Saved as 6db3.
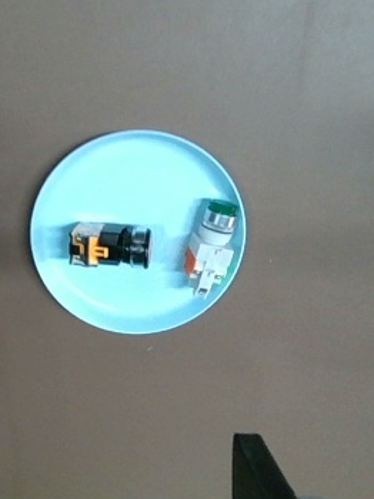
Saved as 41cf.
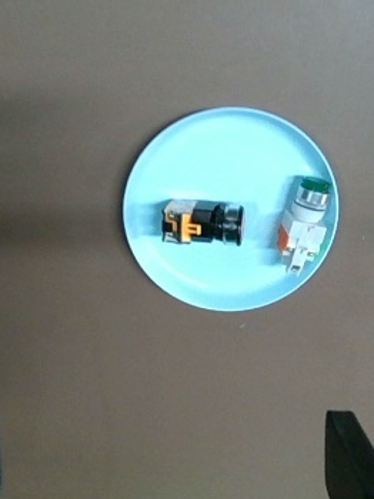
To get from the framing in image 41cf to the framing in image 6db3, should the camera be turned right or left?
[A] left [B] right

B

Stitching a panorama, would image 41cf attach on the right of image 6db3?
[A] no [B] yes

A

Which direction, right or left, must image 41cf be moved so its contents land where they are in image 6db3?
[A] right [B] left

B

